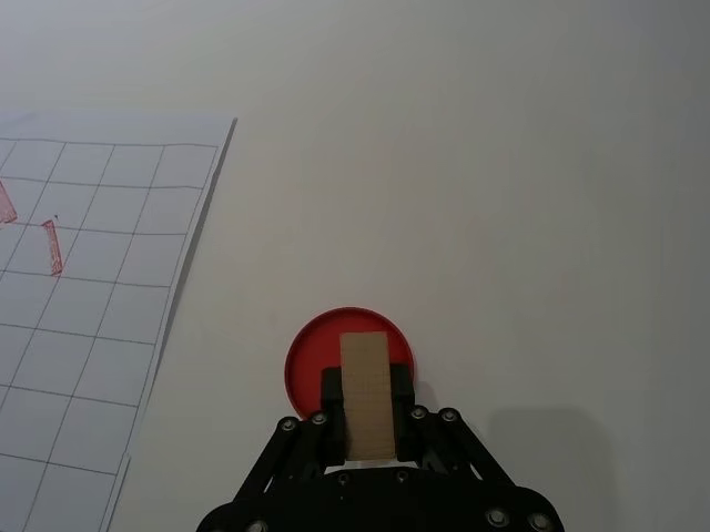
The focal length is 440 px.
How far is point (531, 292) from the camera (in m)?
0.235
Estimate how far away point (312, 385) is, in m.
0.223
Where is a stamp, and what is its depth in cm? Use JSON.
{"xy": [366, 395], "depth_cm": 16.0}
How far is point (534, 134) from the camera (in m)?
0.269
